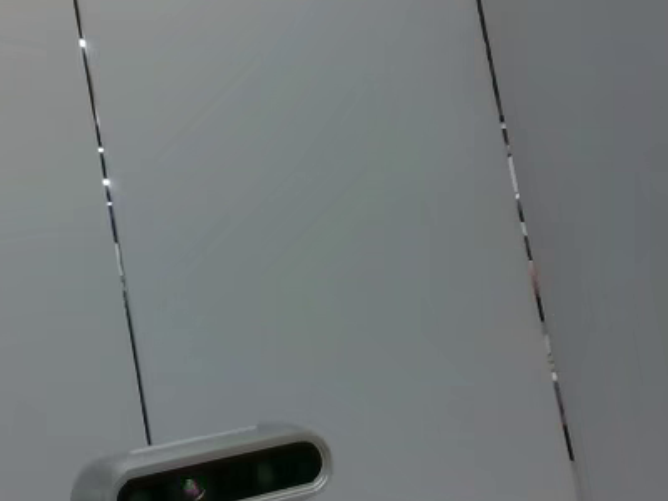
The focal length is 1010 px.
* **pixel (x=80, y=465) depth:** 908 millimetres
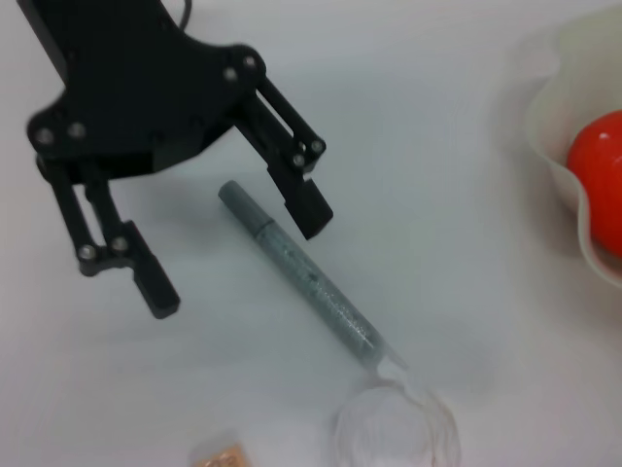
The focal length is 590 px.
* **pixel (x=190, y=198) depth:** 322 millimetres
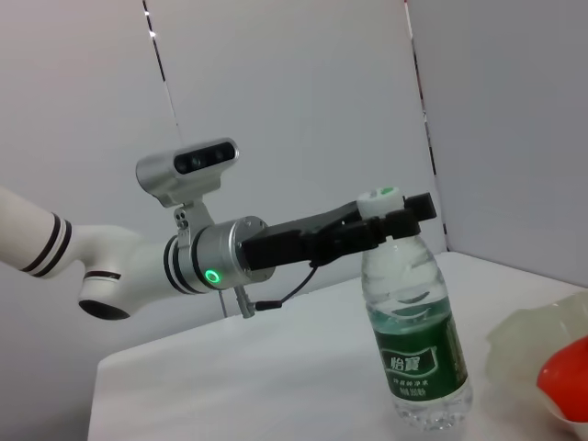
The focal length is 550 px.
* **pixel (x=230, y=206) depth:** 891 millimetres
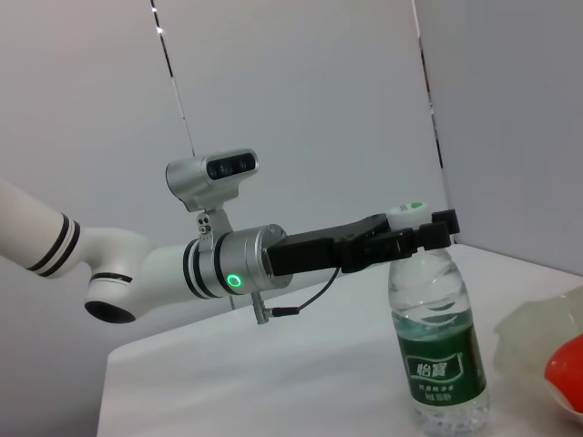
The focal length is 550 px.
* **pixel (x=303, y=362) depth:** 636 millimetres
